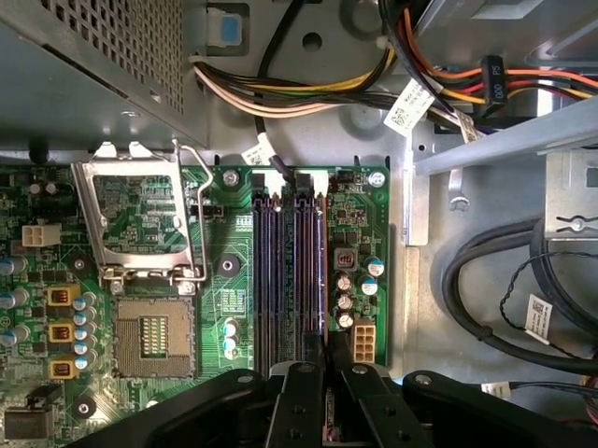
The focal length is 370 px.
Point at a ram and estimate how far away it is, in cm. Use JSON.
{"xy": [324, 272], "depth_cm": 17.3}
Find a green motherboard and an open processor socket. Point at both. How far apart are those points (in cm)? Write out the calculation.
Green motherboard: pixel (224, 299), depth: about 18.6 cm
Open processor socket: pixel (149, 336), depth: about 18.6 cm
Offset in the image plane: about 4.3 cm
Depth offset = 18.6 - 18.6 = 0.0 cm
Straight-line distance = sqrt(offset in the image plane^2 + depth offset^2) = sqrt(4.3^2 + 0.0^2) = 4.3 cm
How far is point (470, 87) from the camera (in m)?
0.161
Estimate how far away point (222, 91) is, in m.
0.170
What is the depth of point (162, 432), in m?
0.080
